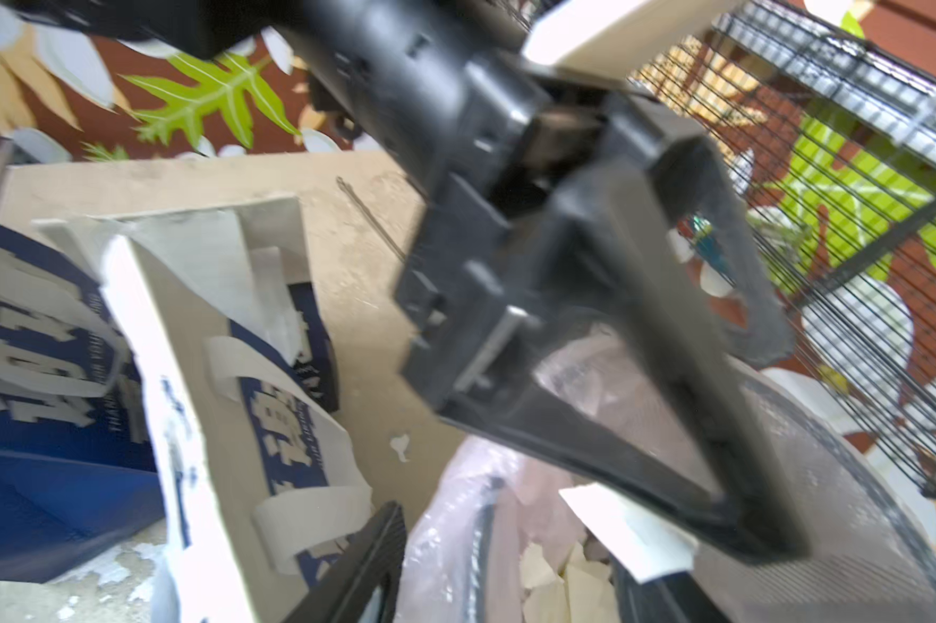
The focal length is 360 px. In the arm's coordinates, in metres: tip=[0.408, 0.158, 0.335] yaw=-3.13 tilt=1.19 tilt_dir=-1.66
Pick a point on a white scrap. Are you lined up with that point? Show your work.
White scrap: at (620, 530)
Spot straight below the gripper: (470, 557)
Offset right in the picture: about 0.024 m
Offset up in the picture: about -0.003 m
Picture right, in the arm's axes = (cos(yaw), sin(yaw)) = (cos(-3.13), sin(-3.13)) = (-1.000, -0.012)
Picture up, in the arm's axes = (-sin(yaw), cos(yaw)) = (0.012, -1.000)
Move = offset right * picture right + offset up * picture up = 0.024 * (-1.000, -0.012) + (-0.003) * (0.012, -1.000) = (-0.024, 0.003) m
Goal = tip + move = (0.408, 0.158) + (-0.024, 0.003) = (0.384, 0.161) m
Length of the move = sqrt((-0.024)^2 + 0.003^2) = 0.024 m
Lined up (within 0.02 m)? 0.024 >= 0.02, so no
